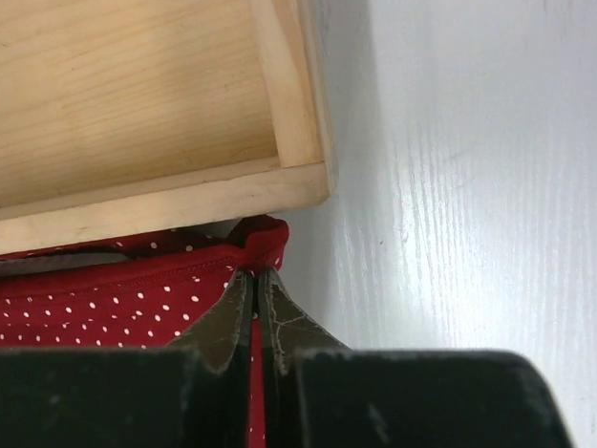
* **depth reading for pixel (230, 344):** 0.078 metres
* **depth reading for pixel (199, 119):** 0.195 metres
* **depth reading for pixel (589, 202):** 0.187 metres
